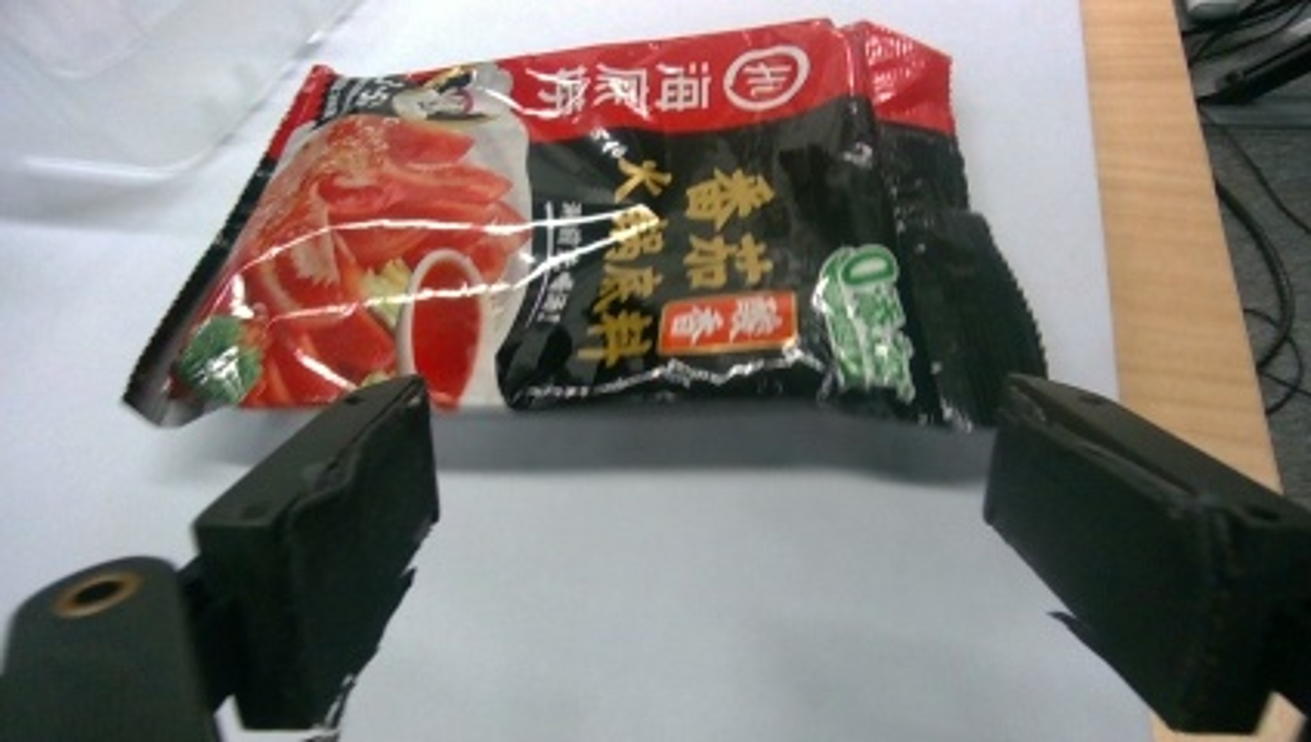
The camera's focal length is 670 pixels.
> Where along the depth axis is the packet, counting from the camera?
19.4 cm
> Along its longest axis, how long is the packet?
22.9 cm
